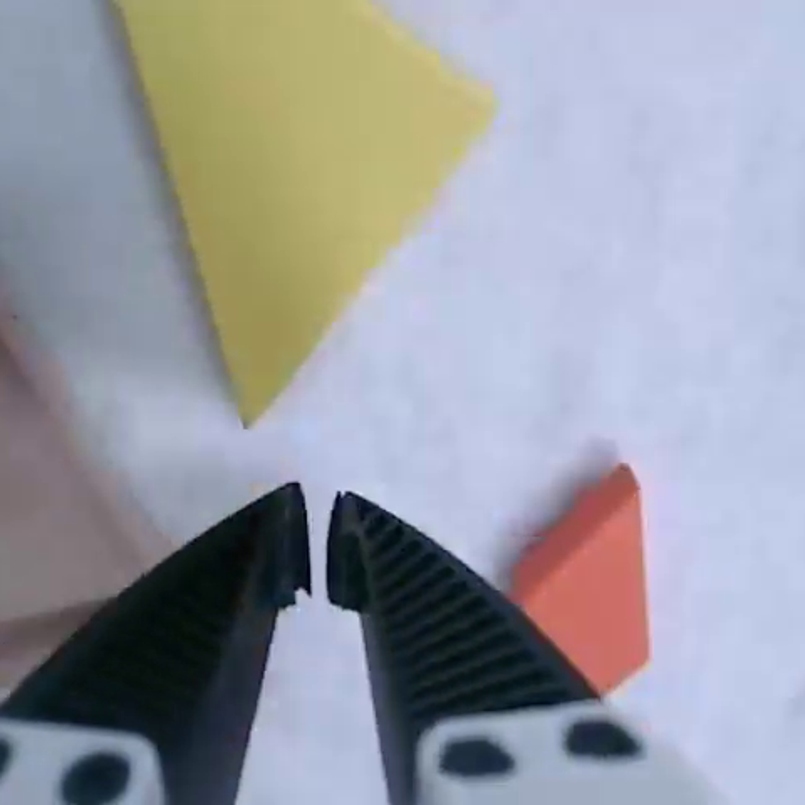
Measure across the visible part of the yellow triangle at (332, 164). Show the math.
Real size: about 5.5 cm
Opposite edges: (181, 211), (493, 115)
Size in the image = sqrt((493 - 181)^2 + (211 - 115)^2) = 326 px
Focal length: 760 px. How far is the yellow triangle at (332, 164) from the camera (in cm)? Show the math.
Depth = focal length * real size / size in the image = 760 * 5.5 / 326 = 12.8 cm
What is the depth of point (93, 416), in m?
0.16
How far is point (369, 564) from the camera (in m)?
0.11
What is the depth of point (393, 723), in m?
0.09
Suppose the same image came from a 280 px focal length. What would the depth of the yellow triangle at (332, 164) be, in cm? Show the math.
Depth = focal length * real size / size in the image = 280 * 5.5 / 326 = 4.7 cm
